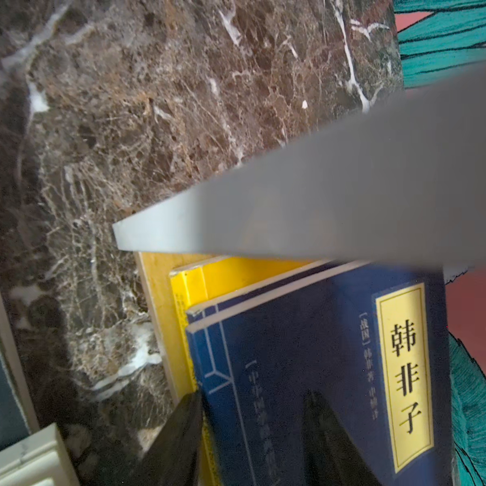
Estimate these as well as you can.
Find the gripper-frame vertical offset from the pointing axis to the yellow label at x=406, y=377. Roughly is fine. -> 3 cm down
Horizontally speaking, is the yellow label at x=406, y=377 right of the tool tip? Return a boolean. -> true
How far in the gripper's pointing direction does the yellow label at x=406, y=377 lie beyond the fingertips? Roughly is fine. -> 4 cm
